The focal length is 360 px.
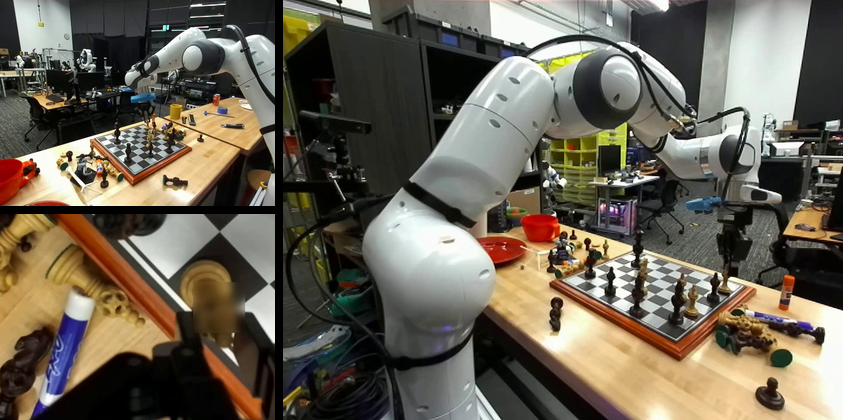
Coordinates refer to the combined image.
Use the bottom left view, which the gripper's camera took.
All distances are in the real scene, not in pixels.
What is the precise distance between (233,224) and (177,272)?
4.1 centimetres

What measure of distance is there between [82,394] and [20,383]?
0.176m

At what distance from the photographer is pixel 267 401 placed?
0.131 meters

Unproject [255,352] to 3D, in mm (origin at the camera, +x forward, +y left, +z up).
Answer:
(140, -46, -14)

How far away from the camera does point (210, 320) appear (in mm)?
157

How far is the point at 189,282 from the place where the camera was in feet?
0.607

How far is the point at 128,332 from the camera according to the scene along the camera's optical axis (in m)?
0.249

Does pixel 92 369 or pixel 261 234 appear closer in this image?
pixel 261 234

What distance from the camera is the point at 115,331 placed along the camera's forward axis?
251 mm

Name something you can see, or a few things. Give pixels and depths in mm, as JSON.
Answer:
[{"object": "blue-and-white marker pen", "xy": [67, 344], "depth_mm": 248}]

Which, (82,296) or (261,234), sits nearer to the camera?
(261,234)

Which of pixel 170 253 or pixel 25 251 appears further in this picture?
pixel 25 251

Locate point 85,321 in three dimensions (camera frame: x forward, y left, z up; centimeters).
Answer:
(24.0, 3.4, -0.3)

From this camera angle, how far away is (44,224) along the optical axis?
8.53 inches

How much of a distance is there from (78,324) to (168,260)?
0.076 m

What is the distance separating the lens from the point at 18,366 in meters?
0.263

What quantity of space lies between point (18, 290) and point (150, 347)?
102 millimetres

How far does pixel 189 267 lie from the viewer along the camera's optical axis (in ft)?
0.616
